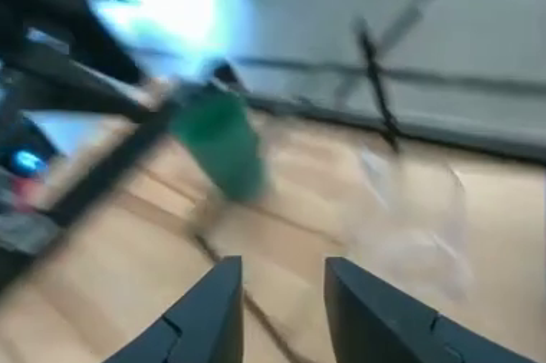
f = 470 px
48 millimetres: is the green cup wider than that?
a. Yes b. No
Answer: a
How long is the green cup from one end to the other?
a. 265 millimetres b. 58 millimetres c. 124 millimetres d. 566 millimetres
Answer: c
